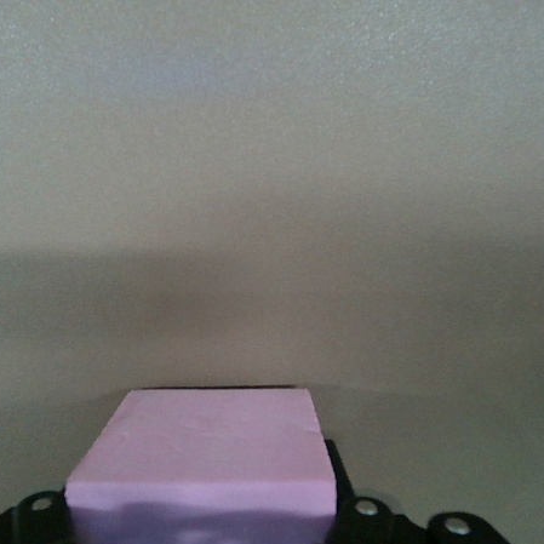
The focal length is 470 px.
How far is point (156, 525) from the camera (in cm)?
11.0
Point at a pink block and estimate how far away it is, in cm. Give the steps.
Position in the image: (201, 485)
Opposite edges: (67, 484), (335, 484)
Size in pixels = 335 − 67 = 268 px
Actual size ≈ 6.3 cm
Depth = focal length × actual size / size in pixels = 470 × 6.3 / 268 = 11.0 cm
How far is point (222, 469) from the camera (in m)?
0.114
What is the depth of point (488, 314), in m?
0.166
